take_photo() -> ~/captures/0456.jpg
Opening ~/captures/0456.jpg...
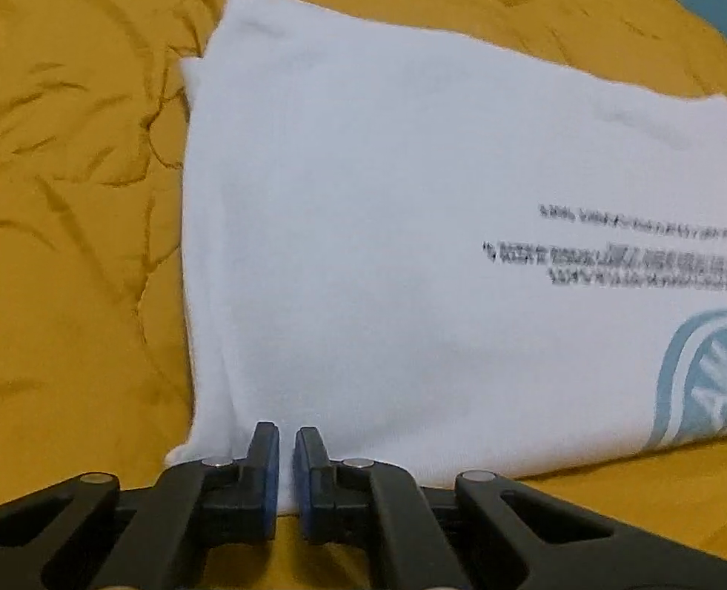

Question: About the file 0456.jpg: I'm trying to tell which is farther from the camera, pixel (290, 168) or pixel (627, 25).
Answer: Pixel (627, 25) is deeper.

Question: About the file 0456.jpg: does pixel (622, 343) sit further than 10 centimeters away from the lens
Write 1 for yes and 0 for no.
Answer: 1

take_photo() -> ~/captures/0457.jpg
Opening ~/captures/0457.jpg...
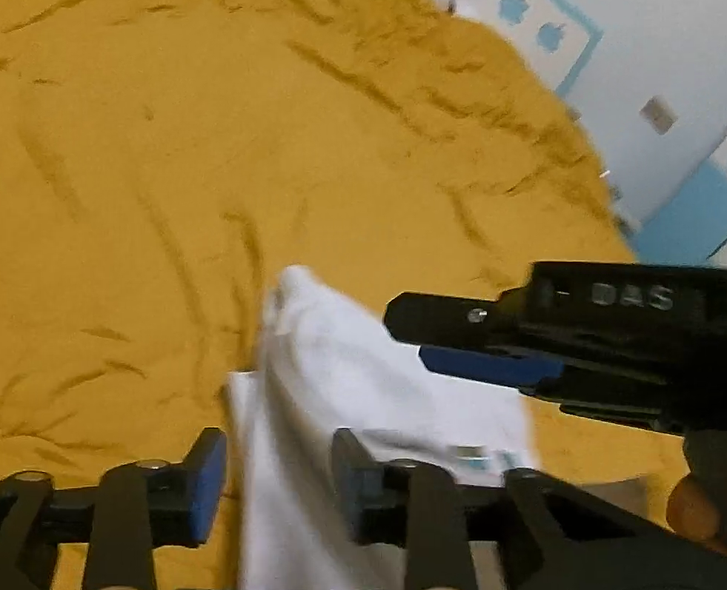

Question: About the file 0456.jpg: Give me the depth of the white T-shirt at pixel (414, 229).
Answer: The white T-shirt at pixel (414, 229) sits about 20.0 centimeters away.

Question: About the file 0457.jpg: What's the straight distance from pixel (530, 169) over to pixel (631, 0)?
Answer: Around 116.7 centimeters, point to point.

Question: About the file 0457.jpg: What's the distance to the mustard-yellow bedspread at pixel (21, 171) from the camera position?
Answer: Looks like 30.4 centimeters.

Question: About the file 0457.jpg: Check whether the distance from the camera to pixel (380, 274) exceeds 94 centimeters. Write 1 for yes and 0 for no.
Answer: 0

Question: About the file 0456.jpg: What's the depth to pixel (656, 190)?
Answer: Looks like 28.2 centimeters.

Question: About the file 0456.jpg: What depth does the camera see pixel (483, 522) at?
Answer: The depth is 8.4 centimeters.

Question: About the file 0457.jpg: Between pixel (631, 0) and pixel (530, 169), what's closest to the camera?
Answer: That would be pixel (530, 169).

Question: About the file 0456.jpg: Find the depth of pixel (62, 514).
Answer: Estimated at 7.3 centimeters.

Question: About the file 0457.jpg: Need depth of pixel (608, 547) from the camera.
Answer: I'd say 6.8 centimeters.

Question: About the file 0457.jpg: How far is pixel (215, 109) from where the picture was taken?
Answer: 52.8 centimeters.

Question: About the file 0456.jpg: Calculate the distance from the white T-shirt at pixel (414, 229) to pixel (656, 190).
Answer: I'd say 17.6 centimeters.

